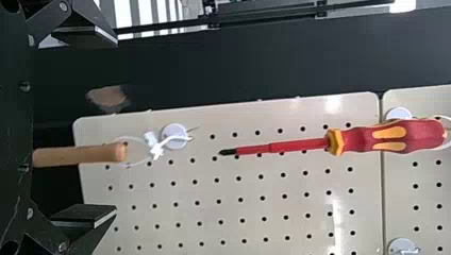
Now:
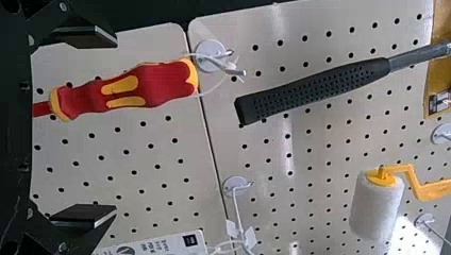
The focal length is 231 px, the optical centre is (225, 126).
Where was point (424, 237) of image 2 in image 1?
out of view
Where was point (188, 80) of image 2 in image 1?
[443, 135]
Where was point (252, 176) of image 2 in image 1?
[420, 242]
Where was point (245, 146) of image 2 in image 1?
[416, 207]
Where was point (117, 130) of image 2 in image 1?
[305, 173]
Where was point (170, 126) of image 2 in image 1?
[350, 177]
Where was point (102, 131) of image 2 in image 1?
[293, 172]
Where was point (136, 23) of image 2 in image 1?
[334, 90]
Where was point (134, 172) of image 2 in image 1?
[308, 215]
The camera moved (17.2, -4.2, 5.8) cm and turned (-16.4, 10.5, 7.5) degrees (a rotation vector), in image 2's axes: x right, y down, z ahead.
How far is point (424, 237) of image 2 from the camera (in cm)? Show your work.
Match in image 1: out of view, so can't triangulate
Depth by eye ≈ 43.4 cm
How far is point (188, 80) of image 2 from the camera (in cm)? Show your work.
Match in image 1: (443, 135)
Lens distortion: small
Corrected for the turn = (443, 135) rotated by (16.4, -10.5, -7.5) degrees = (377, 47)
Parallax in x = 377 − 188 = 189 px
Pixels from centre = 377 − 225 = 152 px
Depth = (focal length × move right − pixels from centre × move ahead) / parallax = (231 × 17.2 − 152 × 5.8) / 189 = (3973.2 − 881.6) / 189 = 3091.6 / 189 = 16.4 cm
